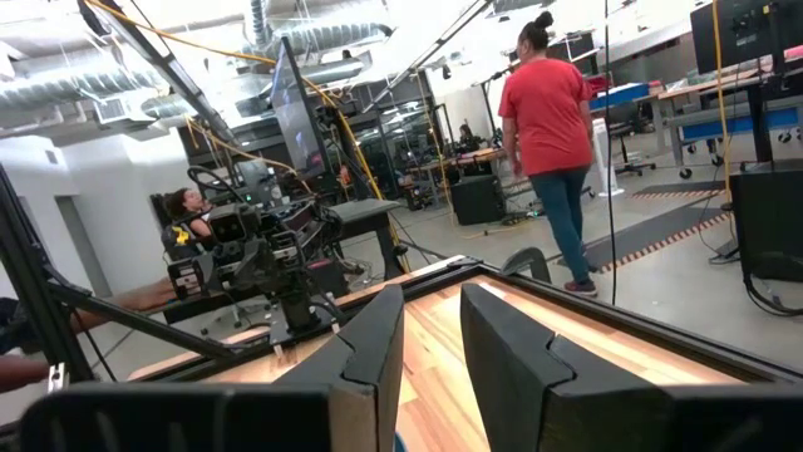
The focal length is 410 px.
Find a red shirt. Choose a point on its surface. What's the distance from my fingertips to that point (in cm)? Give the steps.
Where the fingertips would meet: pixel (438, 297), depth: about 10.9 cm
Red shirt: pixel (548, 151), depth: about 230.4 cm
Forward = object depth - fingertip depth = 230.4 - 10.9 = 219.5 cm
Right of the fingertips: about 84.1 cm
Down from the fingertips: about -45.6 cm
Total distance = sqrt(forward^2 + right^2 + down^2) = sqrt(219.5^2 + 84.1^2 + (-45.6)^2) = 239.4 cm
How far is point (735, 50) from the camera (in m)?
2.391
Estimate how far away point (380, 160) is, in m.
5.583
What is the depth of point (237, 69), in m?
4.447
